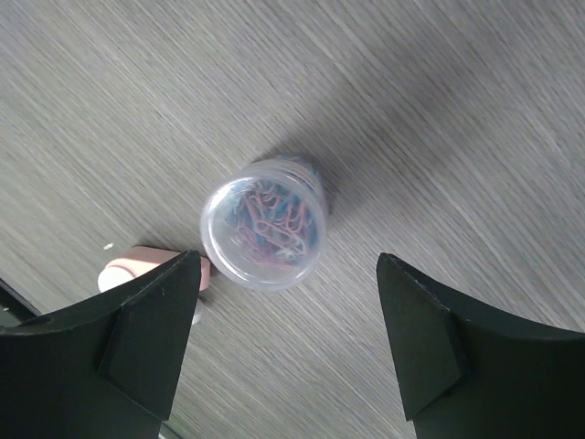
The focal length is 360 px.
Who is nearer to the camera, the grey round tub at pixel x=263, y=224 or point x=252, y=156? grey round tub at pixel x=263, y=224
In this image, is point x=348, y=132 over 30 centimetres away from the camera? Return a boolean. false
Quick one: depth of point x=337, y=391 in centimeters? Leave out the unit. 26.0
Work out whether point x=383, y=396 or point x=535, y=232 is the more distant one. point x=383, y=396
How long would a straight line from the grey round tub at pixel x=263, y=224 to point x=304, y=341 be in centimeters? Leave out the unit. 11.3
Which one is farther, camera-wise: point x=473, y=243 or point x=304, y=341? point x=304, y=341
